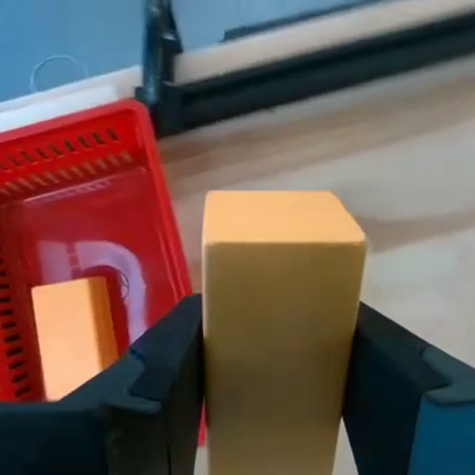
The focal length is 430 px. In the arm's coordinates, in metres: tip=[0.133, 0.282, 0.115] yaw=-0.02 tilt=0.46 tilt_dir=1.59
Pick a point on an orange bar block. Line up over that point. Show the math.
Orange bar block: pixel (280, 304)
Going straight down, the gripper lands at: (266, 316)
Error right in the image ~ 0.001 m
Error up in the image ~ 0.004 m
Image right, in the arm's axes = (cos(yaw), sin(yaw)) = (cos(-0.02), sin(-0.02)) = (1.000, -0.020)
Image up, in the arm's axes = (-sin(yaw), cos(yaw)) = (0.020, 1.000)
Move = error right * image right + error up * image up = 0.001 * (1.000, -0.020) + 0.004 * (0.020, 1.000) = (0.001, 0.004) m
Target = tip + move = (0.133, 0.282) + (0.001, 0.004) = (0.134, 0.286) m
Distance to move = sqrt(0.001**2 + 0.004**2) = 0.004 m
Already lined up (within 0.02 m)? 0.004 < 0.02, so yes
